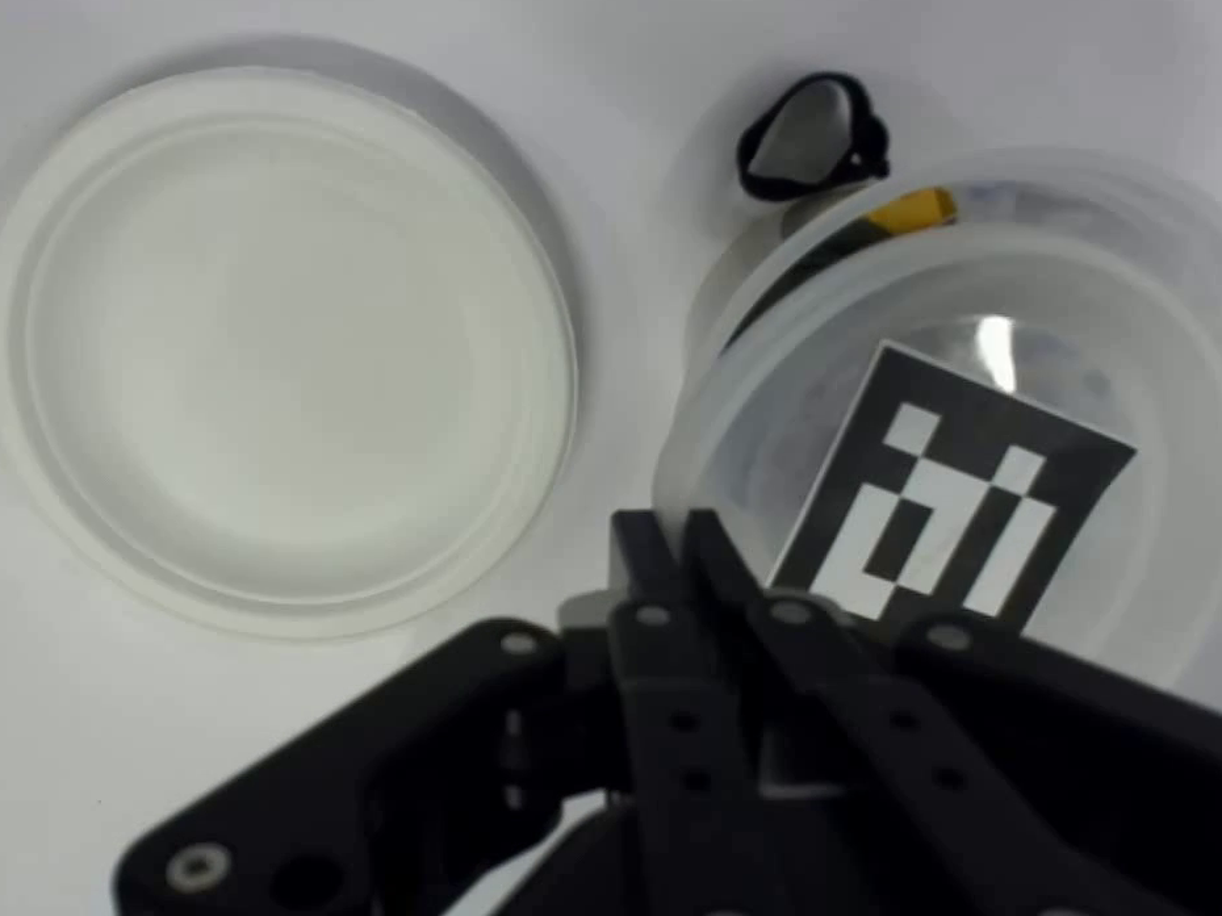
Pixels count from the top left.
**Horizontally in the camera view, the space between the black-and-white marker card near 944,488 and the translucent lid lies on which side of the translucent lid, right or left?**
Left

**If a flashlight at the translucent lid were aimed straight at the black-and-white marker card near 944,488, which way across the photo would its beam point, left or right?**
Left

